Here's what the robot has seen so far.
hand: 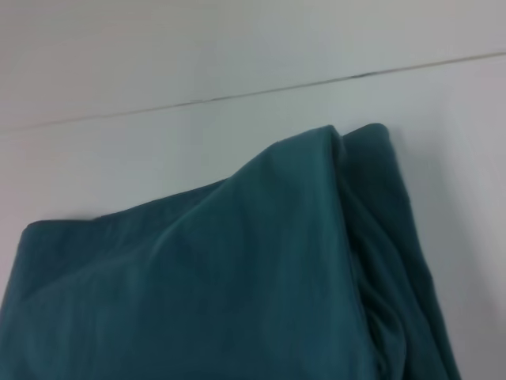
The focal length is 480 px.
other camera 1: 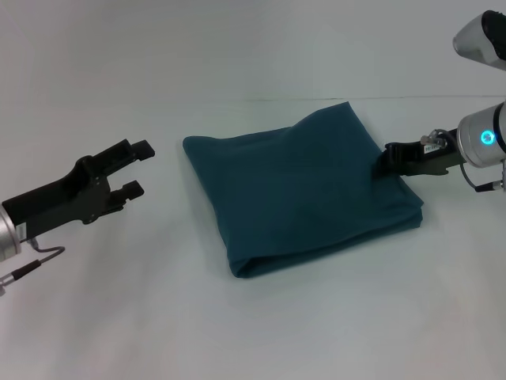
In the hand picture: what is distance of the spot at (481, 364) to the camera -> 21.3cm.
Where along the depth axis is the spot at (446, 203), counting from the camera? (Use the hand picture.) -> 25.4cm.
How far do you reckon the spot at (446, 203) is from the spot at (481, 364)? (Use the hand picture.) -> 8.1cm.
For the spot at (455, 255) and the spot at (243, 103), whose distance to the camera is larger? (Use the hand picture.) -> The spot at (243, 103).
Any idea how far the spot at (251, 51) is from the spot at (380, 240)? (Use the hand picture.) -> 20.0cm.
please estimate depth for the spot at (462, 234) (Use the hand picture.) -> 24.3cm.
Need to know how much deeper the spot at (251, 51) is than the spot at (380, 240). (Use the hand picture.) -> 13.4cm.
